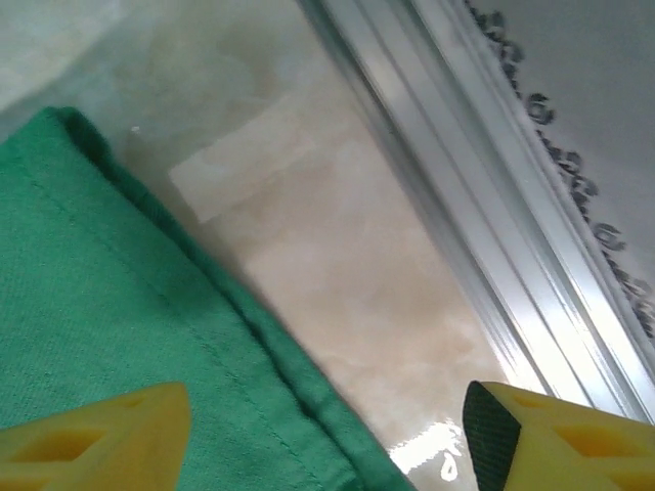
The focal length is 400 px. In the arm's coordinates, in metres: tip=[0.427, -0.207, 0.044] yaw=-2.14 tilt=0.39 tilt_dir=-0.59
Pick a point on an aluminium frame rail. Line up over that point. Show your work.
Aluminium frame rail: pixel (461, 184)
Spot straight below the gripper: (328, 356)
Gap right in the picture ≈ 0.044 m
Gap up in the picture ≈ 0.053 m
Picture right, in the arm's axes = (cos(yaw), sin(yaw)) = (cos(-2.14), sin(-2.14)) = (-0.539, -0.842)
Picture up, in the arm's axes = (-sin(yaw), cos(yaw)) = (0.842, -0.539)
Move = gap right × picture right + gap up × picture up = 0.044 × (-0.539, -0.842) + 0.053 × (0.842, -0.539) = (0.021, -0.066) m
Target = tip + move = (0.427, -0.207) + (0.021, -0.066) = (0.448, -0.273) m
Distance to move = √(0.021² + (-0.066)²) = 0.069 m
Lined up already (within 0.02 m)? 0.069 ≥ 0.02, so no
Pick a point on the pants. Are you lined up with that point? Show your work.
Pants: pixel (113, 297)
Spot straight below the gripper: (328, 356)
Gap right in the picture ≈ -0.063 m
Gap up in the picture ≈ 0.020 m
Picture right, in the arm's axes = (cos(yaw), sin(yaw)) = (cos(-2.14), sin(-2.14)) = (-0.539, -0.842)
Picture up, in the arm's axes = (-sin(yaw), cos(yaw)) = (0.842, -0.539)
Move = gap right × picture right + gap up × picture up = -0.063 × (-0.539, -0.842) + 0.020 × (0.842, -0.539) = (0.051, 0.042) m
Target = tip + move = (0.427, -0.207) + (0.051, 0.042) = (0.478, -0.165) m
Distance to move = √(0.051² + 0.042²) = 0.066 m
Lined up (within 0.02 m)? 0.066 ≥ 0.02, so no
